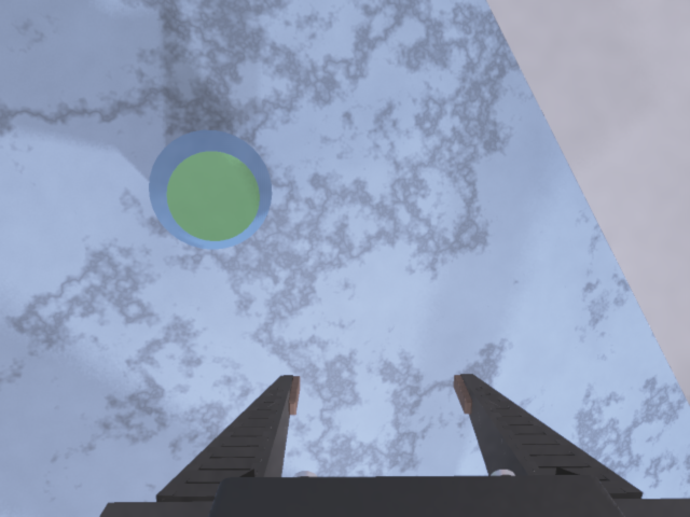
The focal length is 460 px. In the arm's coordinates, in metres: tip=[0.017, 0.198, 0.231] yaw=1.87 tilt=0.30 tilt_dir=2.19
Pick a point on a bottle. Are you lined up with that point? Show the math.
Bottle: at (210, 190)
Where the gripper would land: (289, 272)
Offset right in the image ≈ -0.047 m
Offset up in the image ≈ 0.059 m
Image right, in the arm's axes = (cos(yaw), sin(yaw)) = (cos(1.87), sin(1.87)) = (-0.295, 0.956)
Image up, in the arm's axes = (-sin(yaw), cos(yaw)) = (-0.956, -0.295)
Move = offset right × image right + offset up × image up = -0.047 × (-0.295, 0.956) + 0.059 × (-0.956, -0.295) = (-0.043, -0.062) m
Goal = tip + move = (0.017, 0.198) + (-0.043, -0.062) = (-0.026, 0.136) m
Length of the move = √((-0.043)² + (-0.062)²) = 0.075 m
Lined up (within 0.02 m)? 0.075 ≥ 0.02, so no
